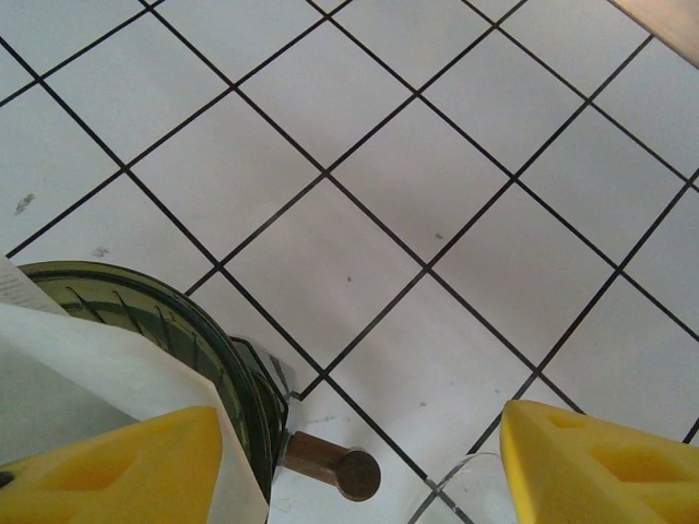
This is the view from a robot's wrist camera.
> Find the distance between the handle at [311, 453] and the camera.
about 18.8 cm
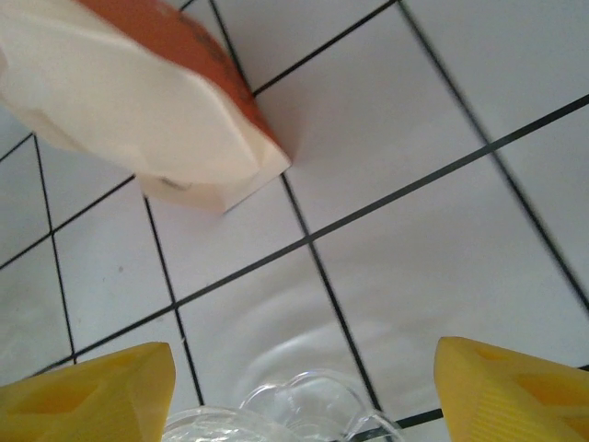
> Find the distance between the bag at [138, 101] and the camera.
about 15.5 cm
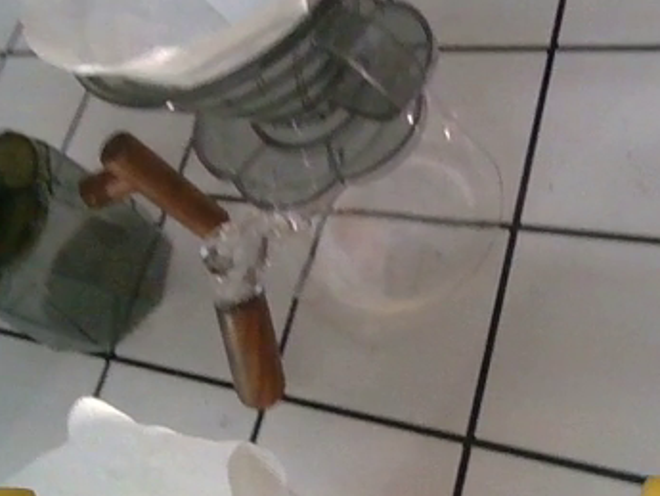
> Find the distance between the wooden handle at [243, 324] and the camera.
about 29.0 cm
